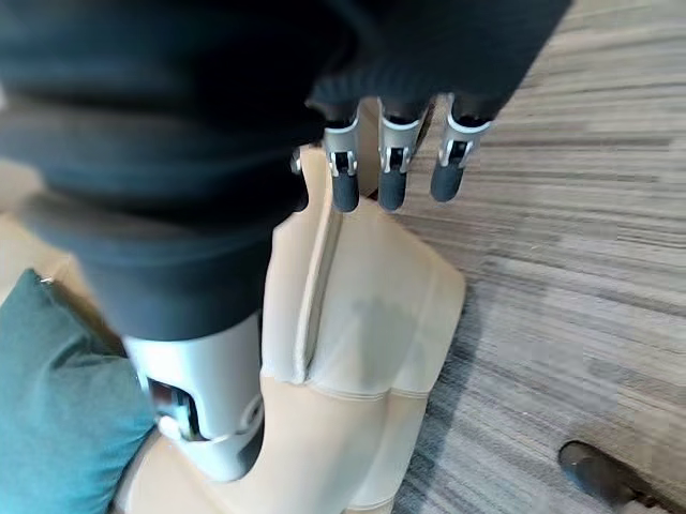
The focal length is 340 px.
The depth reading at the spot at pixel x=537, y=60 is twenty-eight inches.
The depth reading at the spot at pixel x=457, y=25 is two inches.
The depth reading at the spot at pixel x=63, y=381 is twenty-one inches.
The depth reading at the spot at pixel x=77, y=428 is twenty inches.
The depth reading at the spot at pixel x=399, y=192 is seven inches.
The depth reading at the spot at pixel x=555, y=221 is twenty-five inches.
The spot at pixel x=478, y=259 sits twenty-seven inches from the camera.
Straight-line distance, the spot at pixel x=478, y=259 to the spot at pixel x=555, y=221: six inches.
